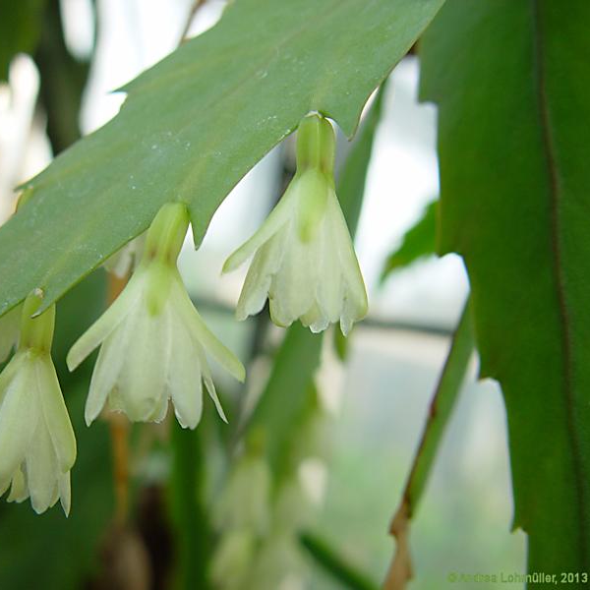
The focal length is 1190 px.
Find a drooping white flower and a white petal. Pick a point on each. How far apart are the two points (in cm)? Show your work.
Drooping white flower: at (153, 339), depth: about 10.1 cm
White petal: at (348, 271), depth: about 10.2 cm
Offset in the image plane: about 1.8 cm
Depth offset = 10.2 - 10.1 = 0.1 cm
Total distance = sqrt(offset in the image plane^2 + depth offset^2) = sqrt(1.8^2 + 0.1^2) = 1.8 cm
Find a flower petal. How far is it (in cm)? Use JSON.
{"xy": [55, 414], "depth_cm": 10.7}
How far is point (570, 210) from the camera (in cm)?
11.7
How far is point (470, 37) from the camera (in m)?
0.126
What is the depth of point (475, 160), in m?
0.122
